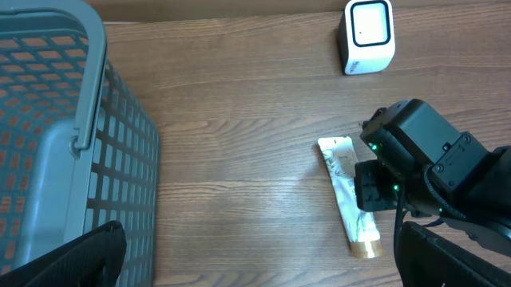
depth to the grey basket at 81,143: 22.6 centimeters
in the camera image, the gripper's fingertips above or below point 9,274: above
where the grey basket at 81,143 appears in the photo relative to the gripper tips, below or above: above
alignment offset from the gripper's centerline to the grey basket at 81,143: left 15.4 centimeters, then down 2.6 centimeters
